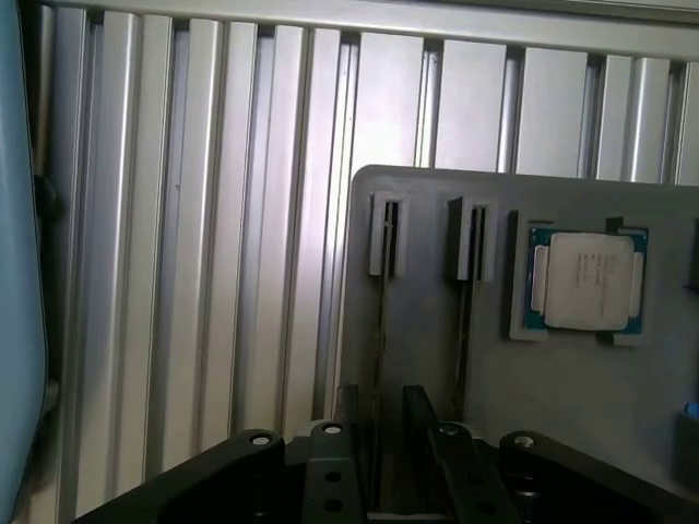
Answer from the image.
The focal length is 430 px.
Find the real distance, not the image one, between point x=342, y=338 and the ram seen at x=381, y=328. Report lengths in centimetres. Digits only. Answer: 1.9
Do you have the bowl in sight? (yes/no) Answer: no
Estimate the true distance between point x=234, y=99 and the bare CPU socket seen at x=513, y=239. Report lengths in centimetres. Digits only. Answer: no bare CPU socket visible
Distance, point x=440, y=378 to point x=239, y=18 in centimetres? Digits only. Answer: 19.4
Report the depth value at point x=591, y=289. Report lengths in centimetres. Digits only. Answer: 18.7
